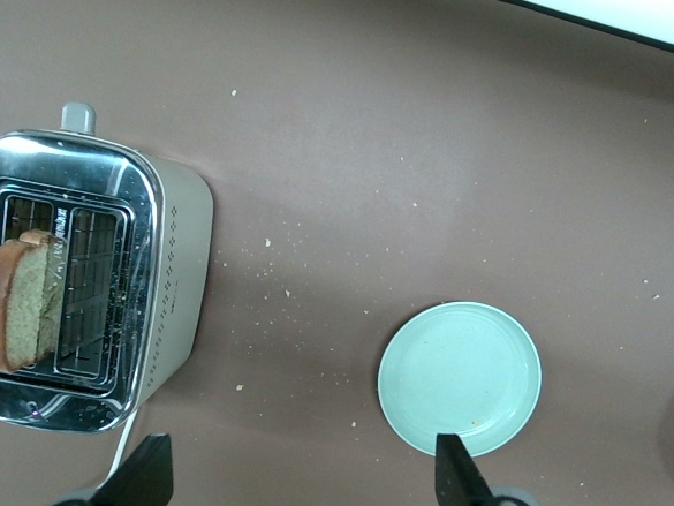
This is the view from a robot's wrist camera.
in-plane offset from the gripper's centerline to the toaster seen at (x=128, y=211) ... left by 6 inches, then up by 4 inches
fingertip distance (the top bread slice) ... 11 inches
the plate seen at (x=461, y=372) L/R of the fingertips ... right
the plate seen at (x=461, y=372) camera range ... 22 inches
the toaster approach depth from the fingertips ... 8 inches
